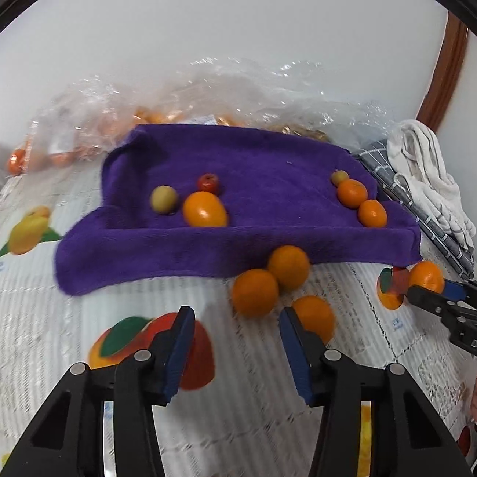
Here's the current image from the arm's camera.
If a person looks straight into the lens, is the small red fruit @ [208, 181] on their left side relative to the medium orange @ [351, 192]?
no
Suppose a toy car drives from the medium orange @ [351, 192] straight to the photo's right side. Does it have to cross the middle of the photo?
no
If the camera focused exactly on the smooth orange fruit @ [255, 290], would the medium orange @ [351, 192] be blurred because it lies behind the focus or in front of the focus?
behind the focus
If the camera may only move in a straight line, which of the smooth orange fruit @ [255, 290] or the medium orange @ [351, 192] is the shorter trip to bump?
the smooth orange fruit
